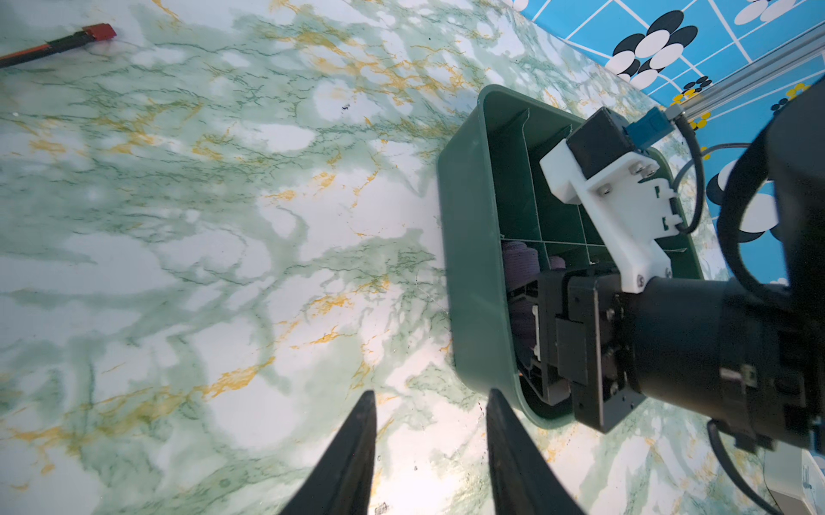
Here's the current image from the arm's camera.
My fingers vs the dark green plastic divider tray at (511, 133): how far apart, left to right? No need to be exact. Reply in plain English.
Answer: In the left-right direction, the dark green plastic divider tray is displaced from the claw by 0.08 metres right.
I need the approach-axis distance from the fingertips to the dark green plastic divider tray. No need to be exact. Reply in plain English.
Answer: The forward distance from the fingertips along the gripper's axis to the dark green plastic divider tray is 0.22 metres.
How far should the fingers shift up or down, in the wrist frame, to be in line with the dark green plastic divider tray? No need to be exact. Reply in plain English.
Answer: To line the gripper up with the dark green plastic divider tray in its own frame, it must move 0.05 metres up.
